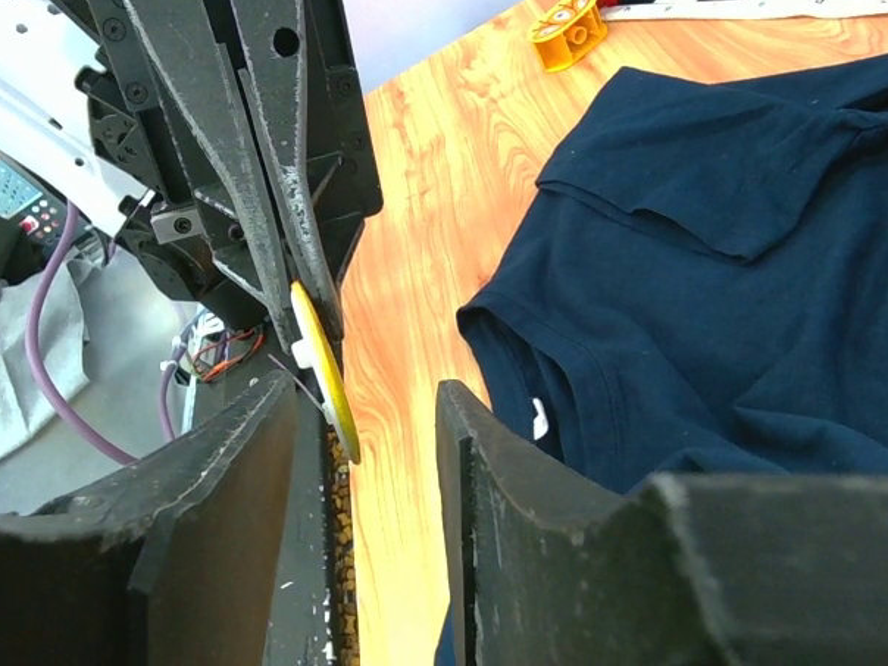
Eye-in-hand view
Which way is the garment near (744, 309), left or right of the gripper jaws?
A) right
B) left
A)

